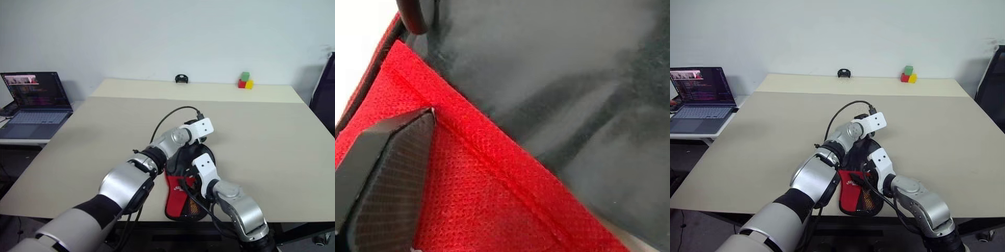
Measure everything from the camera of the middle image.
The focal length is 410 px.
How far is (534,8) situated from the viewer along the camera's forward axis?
0.118m

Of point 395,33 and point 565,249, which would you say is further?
point 395,33

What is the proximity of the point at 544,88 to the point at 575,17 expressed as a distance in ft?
0.079

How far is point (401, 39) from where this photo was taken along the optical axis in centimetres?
12.8

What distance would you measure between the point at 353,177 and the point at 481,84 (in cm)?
5.0

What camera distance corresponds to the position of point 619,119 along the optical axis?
103mm

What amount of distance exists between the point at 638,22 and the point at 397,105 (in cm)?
7.1

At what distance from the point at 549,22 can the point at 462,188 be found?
52mm

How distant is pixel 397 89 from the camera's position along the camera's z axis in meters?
0.119

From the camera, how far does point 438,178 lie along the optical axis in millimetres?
103

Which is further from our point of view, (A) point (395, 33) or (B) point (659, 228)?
(A) point (395, 33)

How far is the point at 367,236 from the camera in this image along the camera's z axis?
6.9cm

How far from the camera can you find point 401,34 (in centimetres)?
13.0

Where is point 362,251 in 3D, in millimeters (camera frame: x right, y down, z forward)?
(-22, 19, 67)

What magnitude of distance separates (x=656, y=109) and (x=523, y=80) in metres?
0.035

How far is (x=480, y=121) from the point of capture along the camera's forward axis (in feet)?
0.340

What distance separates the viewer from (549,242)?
0.092 metres

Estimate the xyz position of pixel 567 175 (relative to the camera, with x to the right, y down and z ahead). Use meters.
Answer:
(0.016, 0.012, 0.100)

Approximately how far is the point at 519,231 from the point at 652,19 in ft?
0.218

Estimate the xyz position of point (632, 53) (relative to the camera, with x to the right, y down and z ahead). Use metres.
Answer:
(0.035, -0.019, 0.108)
